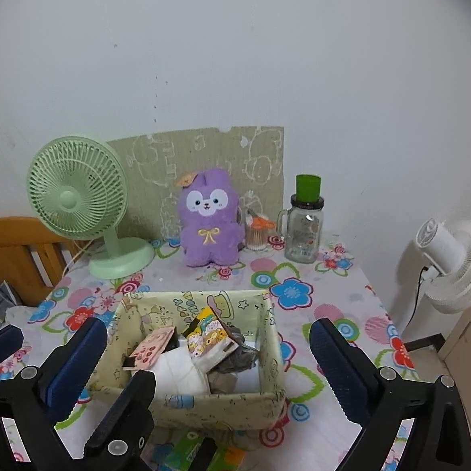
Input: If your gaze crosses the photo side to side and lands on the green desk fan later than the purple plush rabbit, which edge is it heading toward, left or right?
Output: Left
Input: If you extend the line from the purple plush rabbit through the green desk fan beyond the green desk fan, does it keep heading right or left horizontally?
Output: Left
